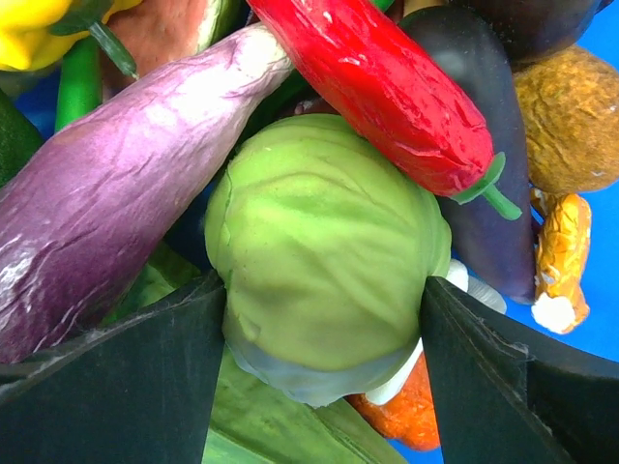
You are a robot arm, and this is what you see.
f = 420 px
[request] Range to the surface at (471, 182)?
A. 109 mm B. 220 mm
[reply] A
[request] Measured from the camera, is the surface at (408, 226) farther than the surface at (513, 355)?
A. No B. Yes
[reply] B
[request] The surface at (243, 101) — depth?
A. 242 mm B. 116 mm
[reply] B
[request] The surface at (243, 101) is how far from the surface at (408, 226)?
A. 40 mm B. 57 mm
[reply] B
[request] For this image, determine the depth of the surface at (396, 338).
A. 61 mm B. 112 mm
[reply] B
